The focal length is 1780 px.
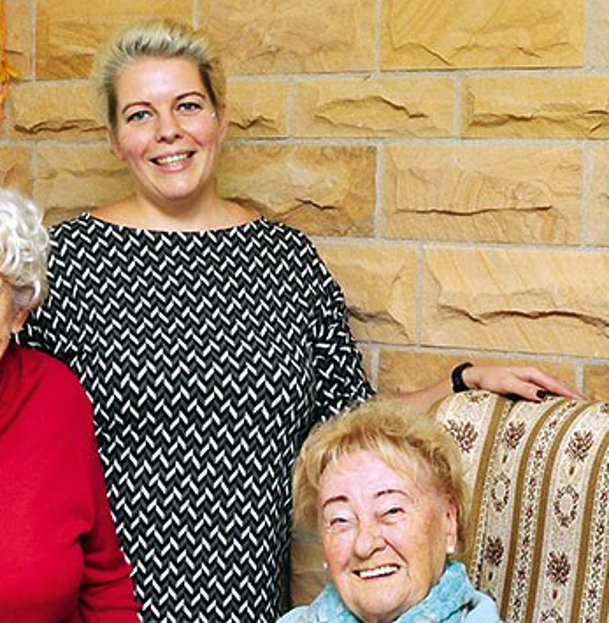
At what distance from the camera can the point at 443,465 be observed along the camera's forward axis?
208 centimetres

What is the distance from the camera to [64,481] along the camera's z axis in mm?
2340

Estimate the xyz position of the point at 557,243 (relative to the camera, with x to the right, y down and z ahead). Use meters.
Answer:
(0.37, -0.10, 2.64)

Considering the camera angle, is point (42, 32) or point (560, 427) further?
point (42, 32)

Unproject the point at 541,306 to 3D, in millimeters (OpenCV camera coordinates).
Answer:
(355, -8, 2659)

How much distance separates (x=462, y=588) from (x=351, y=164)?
39.6 inches

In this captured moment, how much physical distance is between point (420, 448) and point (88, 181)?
1.23 meters

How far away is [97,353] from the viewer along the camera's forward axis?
8.37 feet

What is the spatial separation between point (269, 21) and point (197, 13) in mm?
142

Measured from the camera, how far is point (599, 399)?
2583 millimetres

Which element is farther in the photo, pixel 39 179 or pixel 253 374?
pixel 39 179

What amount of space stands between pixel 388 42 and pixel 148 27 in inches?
15.3

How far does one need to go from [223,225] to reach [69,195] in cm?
55

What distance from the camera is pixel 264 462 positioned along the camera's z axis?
2581 mm

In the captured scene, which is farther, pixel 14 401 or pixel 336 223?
pixel 336 223

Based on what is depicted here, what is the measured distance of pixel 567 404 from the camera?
2.39m

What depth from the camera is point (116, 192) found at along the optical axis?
3106mm

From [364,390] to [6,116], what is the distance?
0.93 meters

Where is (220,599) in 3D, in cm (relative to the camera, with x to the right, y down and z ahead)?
(-12, 41, 256)

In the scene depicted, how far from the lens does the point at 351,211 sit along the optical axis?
2.86 meters

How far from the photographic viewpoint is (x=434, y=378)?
277 cm
